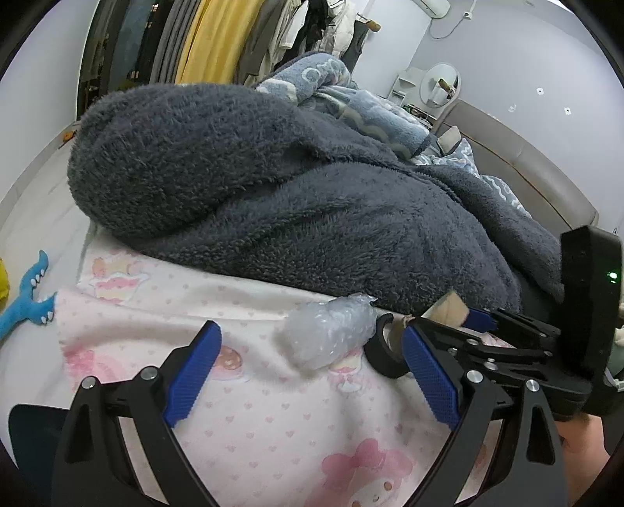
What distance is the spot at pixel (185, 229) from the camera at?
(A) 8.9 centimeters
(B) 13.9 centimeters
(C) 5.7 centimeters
B

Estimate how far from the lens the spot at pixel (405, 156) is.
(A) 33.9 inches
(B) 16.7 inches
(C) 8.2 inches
B

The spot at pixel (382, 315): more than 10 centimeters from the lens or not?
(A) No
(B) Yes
B

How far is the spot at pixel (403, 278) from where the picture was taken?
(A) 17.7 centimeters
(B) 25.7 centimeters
A

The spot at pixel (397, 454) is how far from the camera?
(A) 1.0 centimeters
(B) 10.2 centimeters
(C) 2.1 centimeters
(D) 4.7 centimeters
B

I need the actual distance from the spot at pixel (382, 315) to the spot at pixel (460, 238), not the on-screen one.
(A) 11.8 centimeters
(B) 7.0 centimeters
A

